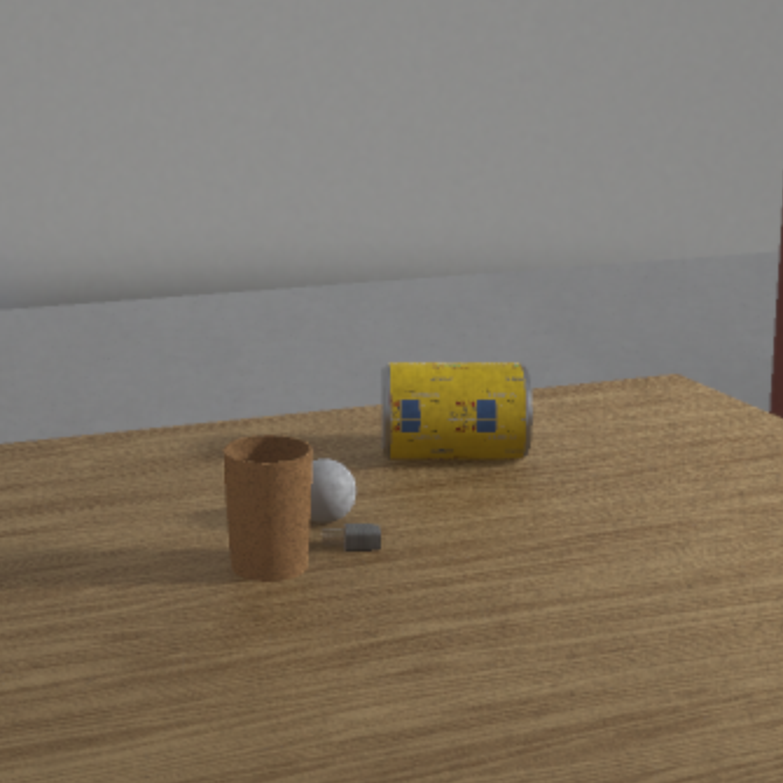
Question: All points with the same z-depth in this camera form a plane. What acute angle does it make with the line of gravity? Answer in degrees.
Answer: 16

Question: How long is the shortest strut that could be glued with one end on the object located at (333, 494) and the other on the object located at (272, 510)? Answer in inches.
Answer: 1.4

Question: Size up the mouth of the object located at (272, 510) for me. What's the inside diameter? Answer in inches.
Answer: 2.0

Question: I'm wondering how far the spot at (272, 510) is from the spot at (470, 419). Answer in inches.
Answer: 9.6

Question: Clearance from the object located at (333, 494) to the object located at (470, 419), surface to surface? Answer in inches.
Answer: 3.5

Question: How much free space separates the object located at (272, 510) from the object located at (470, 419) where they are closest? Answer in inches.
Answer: 6.5

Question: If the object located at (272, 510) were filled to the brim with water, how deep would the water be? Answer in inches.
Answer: 2.8

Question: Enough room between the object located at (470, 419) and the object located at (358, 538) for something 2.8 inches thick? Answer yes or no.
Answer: Yes.

